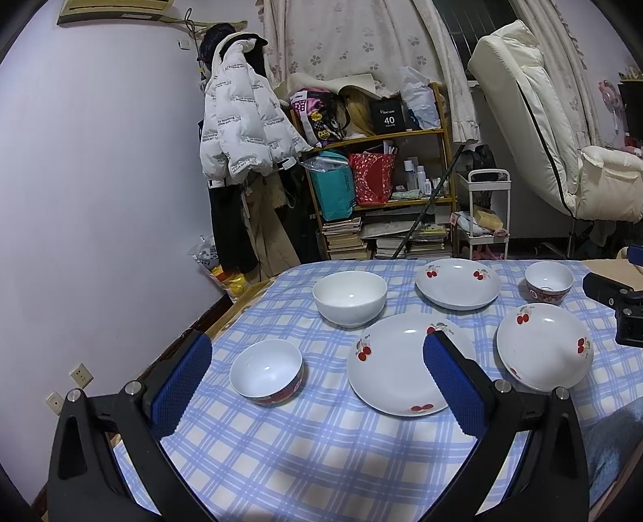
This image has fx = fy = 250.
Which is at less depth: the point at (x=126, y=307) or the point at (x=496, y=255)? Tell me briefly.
The point at (x=126, y=307) is closer to the camera.

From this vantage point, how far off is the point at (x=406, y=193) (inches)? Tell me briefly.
That's 43.7 in.

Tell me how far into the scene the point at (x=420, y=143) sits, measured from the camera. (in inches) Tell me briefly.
It's about 46.0 in away.

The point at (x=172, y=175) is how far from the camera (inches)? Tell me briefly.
Around 41.6 in.

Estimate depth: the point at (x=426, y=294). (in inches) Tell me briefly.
The depth is 17.9 in.

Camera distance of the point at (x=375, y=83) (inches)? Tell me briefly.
I'd estimate 42.9 in.

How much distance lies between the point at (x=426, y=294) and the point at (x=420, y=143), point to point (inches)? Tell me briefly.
I'd say 41.3 in.

